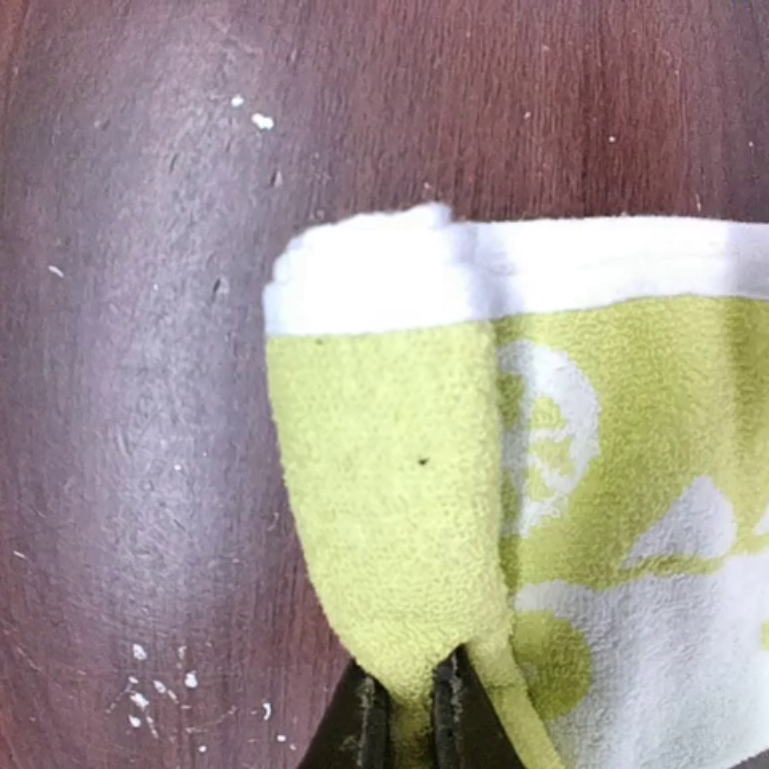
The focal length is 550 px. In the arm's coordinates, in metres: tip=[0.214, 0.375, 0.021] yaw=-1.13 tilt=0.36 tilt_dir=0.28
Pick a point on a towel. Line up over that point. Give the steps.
Towel: at (595, 452)
Spot straight below the gripper: (410, 672)
Gap right in the image ~ 0.033 m
Gap up in the image ~ 0.041 m
Image right, in the arm's axes = (cos(yaw), sin(yaw)) = (cos(-1.13), sin(-1.13)) = (0.427, -0.904)
Image up, in the arm's axes = (-sin(yaw), cos(yaw)) = (0.904, 0.427)
Move = gap right * image right + gap up * image up = 0.033 * (0.427, -0.904) + 0.041 * (0.904, 0.427) = (0.051, -0.012) m
Goal = tip + move = (0.214, 0.375) + (0.051, -0.012) = (0.265, 0.363) m
Length of the move = sqrt(0.051**2 + (-0.012)**2) = 0.052 m
Lined up before moving (within 0.02 m)? 0.052 >= 0.02, so no
